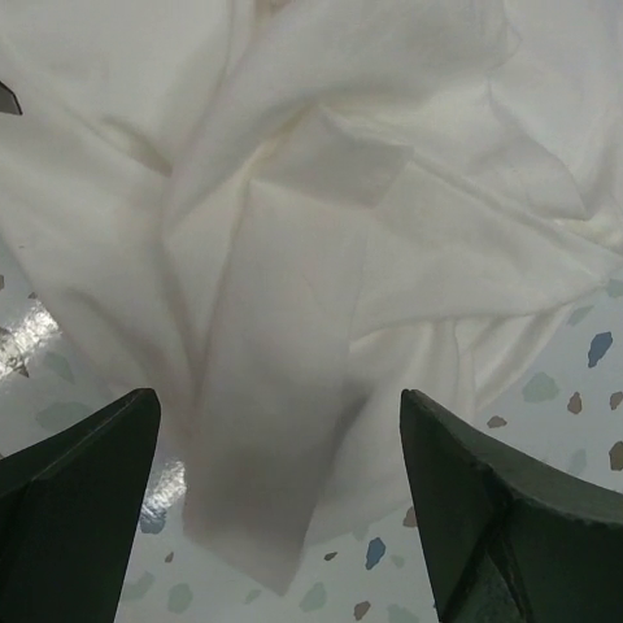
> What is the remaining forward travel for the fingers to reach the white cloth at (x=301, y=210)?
The forward offset of the white cloth at (x=301, y=210) from the gripper's fingertips along the gripper's pointing direction is 0.057 m.
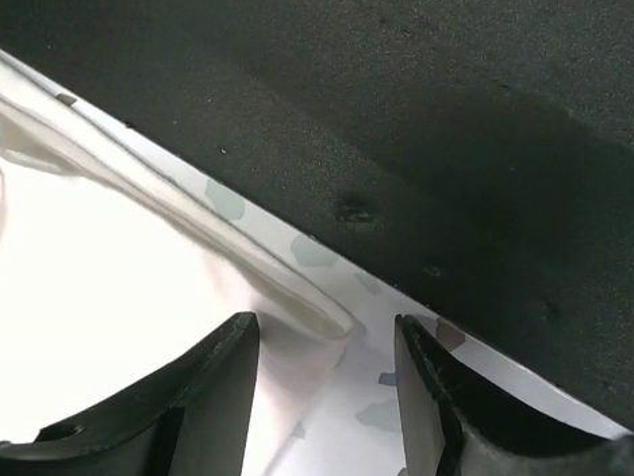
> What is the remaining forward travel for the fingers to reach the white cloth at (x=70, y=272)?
The forward offset of the white cloth at (x=70, y=272) from the gripper's fingertips along the gripper's pointing direction is 0.032 m.
